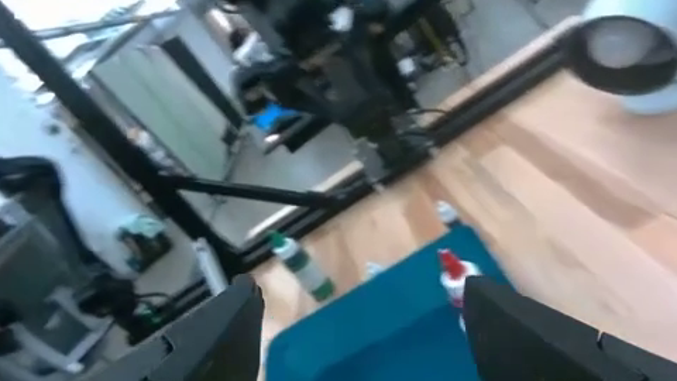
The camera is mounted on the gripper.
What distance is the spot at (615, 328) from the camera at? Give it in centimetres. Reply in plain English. The image puts the spot at (615, 328) at a depth of 35.9 cm.
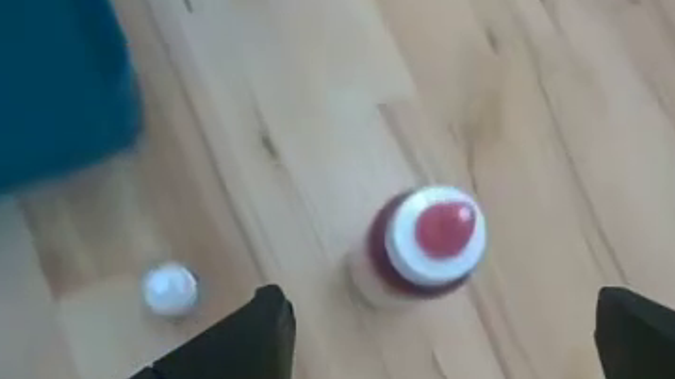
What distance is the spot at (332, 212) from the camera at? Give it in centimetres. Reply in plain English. The image puts the spot at (332, 212) at a depth of 26.8 cm.
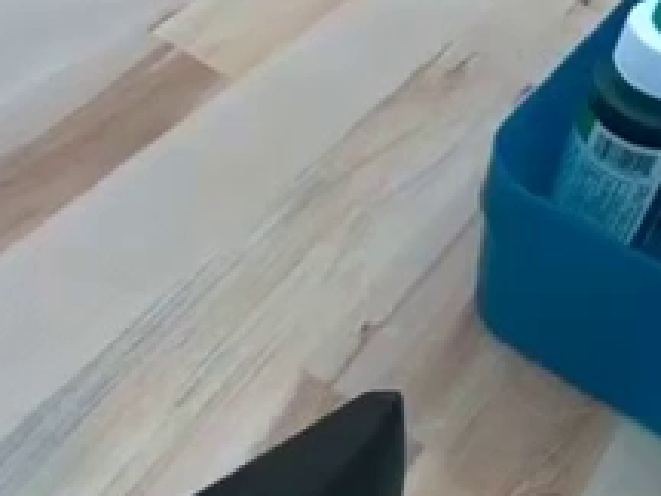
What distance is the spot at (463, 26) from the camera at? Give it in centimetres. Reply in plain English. The image puts the spot at (463, 26) at a depth of 40.5 cm.
